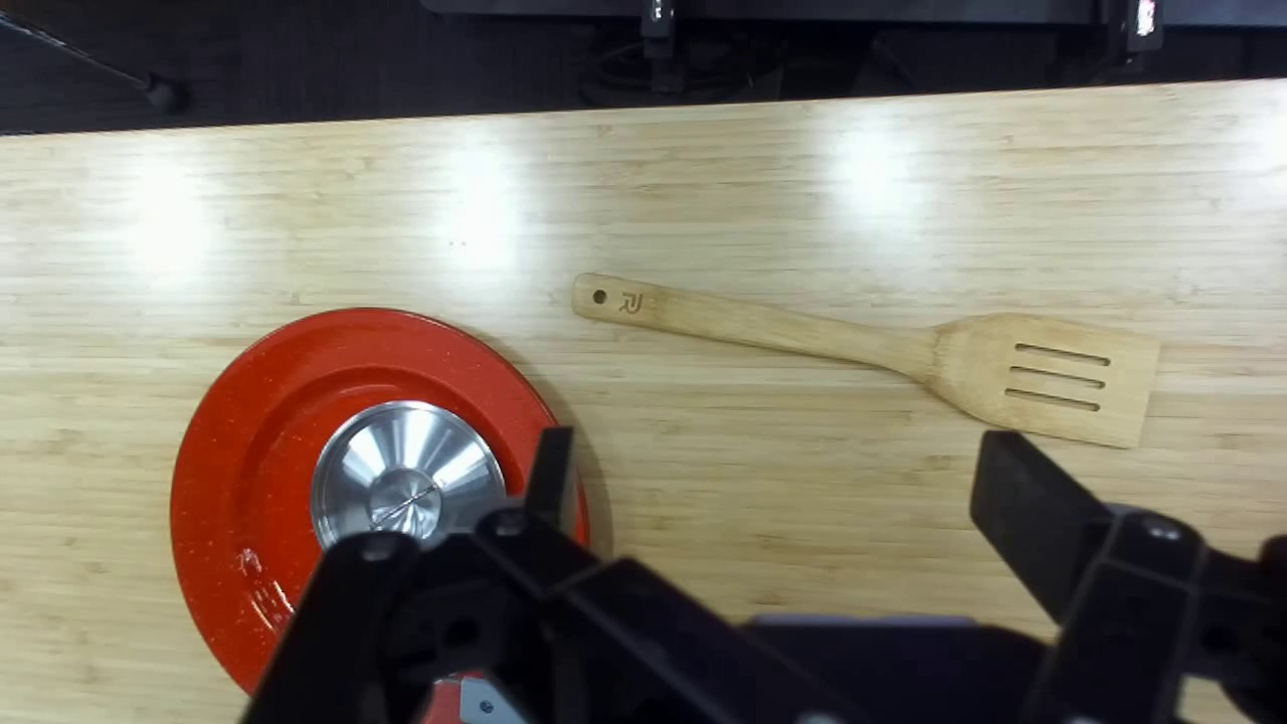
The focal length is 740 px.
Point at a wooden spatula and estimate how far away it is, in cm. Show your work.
Pixel: (774, 327)
Opposite edges: (571, 293), (1150, 394)
Size in pixels = √((1150 − 571)² + (394 − 293)²) = 588 px
True size ≈ 30.8 cm
Distance = focal length × true size ÷ size in pixels = 740 × 30.8 ÷ 588 = 38.8 cm
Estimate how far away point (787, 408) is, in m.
0.408
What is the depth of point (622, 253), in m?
0.421
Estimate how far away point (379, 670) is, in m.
0.086
